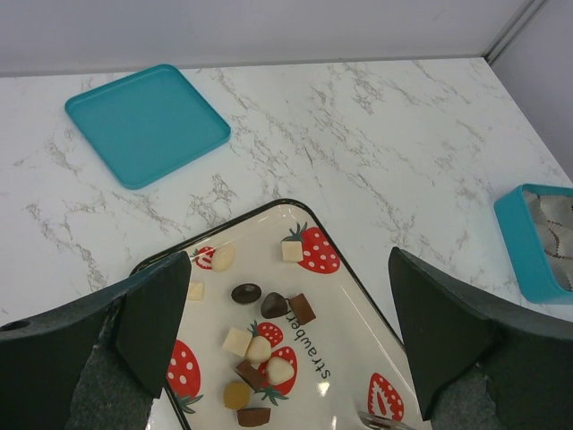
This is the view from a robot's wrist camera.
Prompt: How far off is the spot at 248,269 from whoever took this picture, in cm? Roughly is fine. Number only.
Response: 46

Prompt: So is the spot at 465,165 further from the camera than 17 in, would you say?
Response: yes

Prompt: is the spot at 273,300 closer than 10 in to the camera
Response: no

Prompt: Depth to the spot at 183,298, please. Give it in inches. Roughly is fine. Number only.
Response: 6

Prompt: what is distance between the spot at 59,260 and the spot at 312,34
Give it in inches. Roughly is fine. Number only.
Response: 22

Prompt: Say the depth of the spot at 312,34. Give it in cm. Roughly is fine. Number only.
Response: 65

